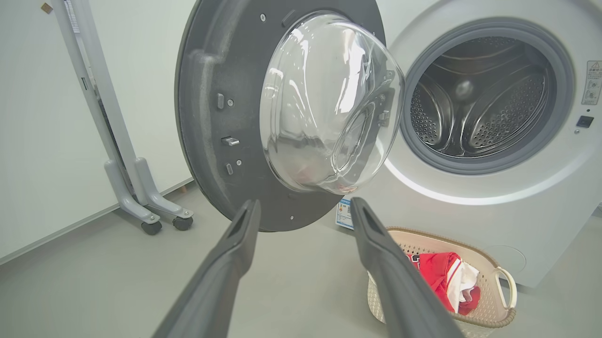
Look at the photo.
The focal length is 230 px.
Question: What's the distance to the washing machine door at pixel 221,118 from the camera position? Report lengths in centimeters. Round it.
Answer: 23 centimeters

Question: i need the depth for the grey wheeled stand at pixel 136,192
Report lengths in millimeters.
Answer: 682 millimeters

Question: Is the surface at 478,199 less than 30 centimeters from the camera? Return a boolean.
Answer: False

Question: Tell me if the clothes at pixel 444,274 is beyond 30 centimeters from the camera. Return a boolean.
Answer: True

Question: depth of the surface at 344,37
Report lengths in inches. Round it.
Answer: 11 inches

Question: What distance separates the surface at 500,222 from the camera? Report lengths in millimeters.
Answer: 593 millimeters

